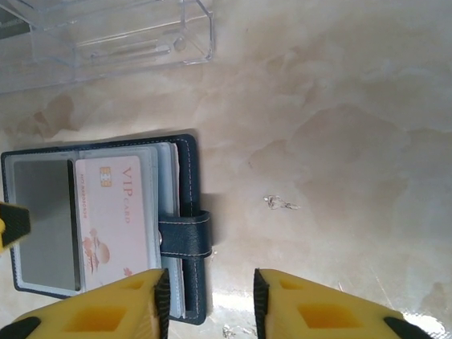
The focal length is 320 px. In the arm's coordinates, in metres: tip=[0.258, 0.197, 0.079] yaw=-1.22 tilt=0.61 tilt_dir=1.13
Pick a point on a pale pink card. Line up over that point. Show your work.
Pale pink card: at (115, 210)
Where the gripper would land: (273, 231)
Error right in the picture ≈ -0.089 m
Error up in the picture ≈ 0.007 m
Picture right, in the arm's axes = (cos(yaw), sin(yaw)) = (cos(-1.22), sin(-1.22)) = (0.344, -0.939)
Picture up, in the arm's axes = (-sin(yaw), cos(yaw)) = (0.939, 0.344)
Move = error right × picture right + error up × picture up = -0.089 × (0.344, -0.939) + 0.007 × (0.939, 0.344) = (-0.024, 0.086) m
New position = tip + move = (0.258, 0.197) + (-0.024, 0.086) = (0.234, 0.283) m
Distance to move = √((-0.024)² + 0.086²) = 0.089 m
Lined up before moving (within 0.02 m)? 0.089 ≥ 0.02, so no
